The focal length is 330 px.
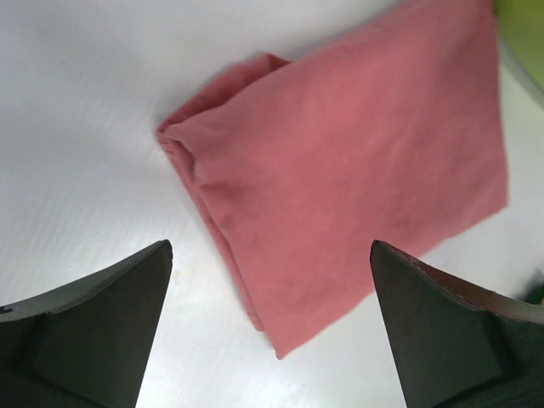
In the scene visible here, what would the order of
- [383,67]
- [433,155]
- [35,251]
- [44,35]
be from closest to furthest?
[44,35] < [35,251] < [383,67] < [433,155]

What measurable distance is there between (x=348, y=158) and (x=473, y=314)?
178 mm

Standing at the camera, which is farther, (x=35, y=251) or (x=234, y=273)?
(x=234, y=273)

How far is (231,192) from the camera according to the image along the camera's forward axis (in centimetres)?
21.3

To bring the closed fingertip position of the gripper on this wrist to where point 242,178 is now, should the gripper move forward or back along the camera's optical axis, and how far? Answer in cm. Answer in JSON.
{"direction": "forward", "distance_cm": 6.2}

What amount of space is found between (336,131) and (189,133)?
99mm

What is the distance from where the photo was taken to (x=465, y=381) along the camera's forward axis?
7.6cm

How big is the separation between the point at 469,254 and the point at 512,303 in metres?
0.35

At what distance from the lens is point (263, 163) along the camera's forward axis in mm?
212

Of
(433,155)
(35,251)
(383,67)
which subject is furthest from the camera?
(433,155)

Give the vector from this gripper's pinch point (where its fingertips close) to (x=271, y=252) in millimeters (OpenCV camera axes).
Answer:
(0, 14, 87)

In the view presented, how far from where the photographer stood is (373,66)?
223mm

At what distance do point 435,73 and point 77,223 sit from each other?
0.891 feet

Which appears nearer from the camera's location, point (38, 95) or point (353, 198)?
point (38, 95)

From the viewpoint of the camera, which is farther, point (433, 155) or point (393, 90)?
point (433, 155)

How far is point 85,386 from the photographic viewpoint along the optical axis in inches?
3.21

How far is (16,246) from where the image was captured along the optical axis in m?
0.19

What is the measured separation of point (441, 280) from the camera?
9.5 cm

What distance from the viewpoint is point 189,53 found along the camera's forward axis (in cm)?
19.8

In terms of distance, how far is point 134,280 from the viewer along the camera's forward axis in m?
0.11

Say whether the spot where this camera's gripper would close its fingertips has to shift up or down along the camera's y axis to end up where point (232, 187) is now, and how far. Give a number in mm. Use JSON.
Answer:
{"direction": "up", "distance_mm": 31}

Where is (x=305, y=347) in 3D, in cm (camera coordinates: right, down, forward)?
(2.9, 12.6, 30.4)

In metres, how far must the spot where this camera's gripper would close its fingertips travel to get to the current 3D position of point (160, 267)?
0.05

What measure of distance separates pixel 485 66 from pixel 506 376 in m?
0.29

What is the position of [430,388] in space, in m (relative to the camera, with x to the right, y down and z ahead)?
(0.044, 0.050, 0.093)

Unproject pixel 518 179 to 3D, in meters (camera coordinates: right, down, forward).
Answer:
(0.285, -0.034, 0.384)

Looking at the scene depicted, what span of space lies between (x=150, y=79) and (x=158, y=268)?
0.391ft
